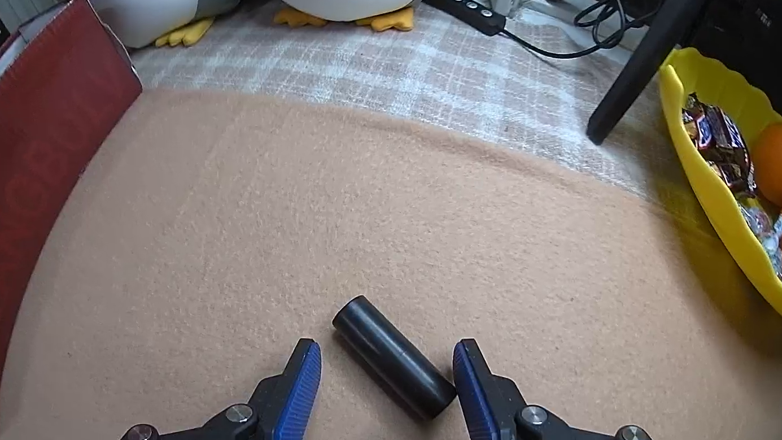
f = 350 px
> Sliding the camera sideways to centre the tripod leg seen at (650, 46), which way should it move, right or left?
right
> If the arms must not cross, with one working from the image's left and the other from its right, which object goes to the left arm, the tripod leg seen at (650, 46) or the black cylinder seen at (393, 365)?
the black cylinder
